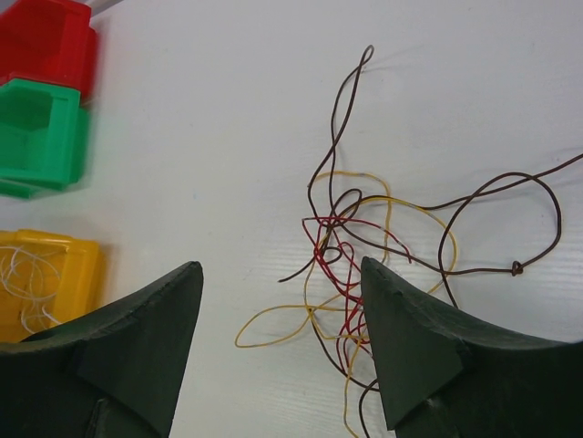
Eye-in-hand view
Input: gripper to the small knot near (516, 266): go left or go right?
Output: Right, judging by the image.
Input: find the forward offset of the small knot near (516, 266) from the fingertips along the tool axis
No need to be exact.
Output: 1in from the fingertips.
